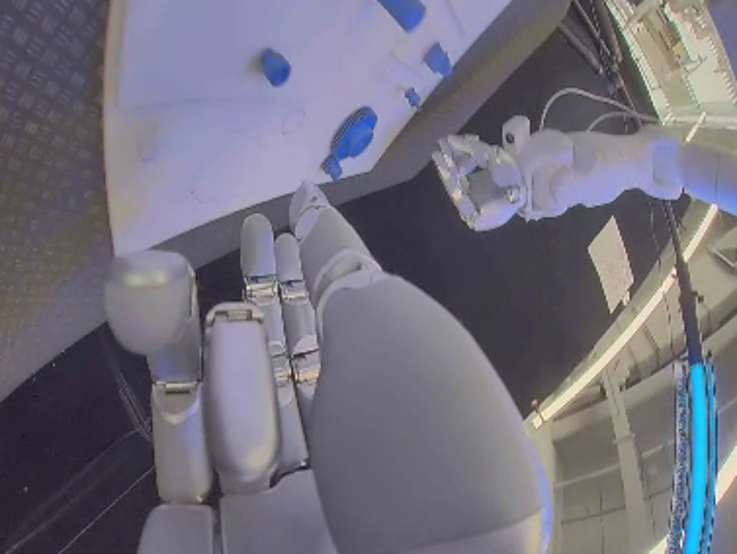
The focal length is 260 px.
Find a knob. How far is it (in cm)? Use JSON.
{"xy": [350, 136], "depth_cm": 26.0}
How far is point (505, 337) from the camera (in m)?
1.019
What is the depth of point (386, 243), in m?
1.062
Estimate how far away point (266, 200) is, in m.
0.269
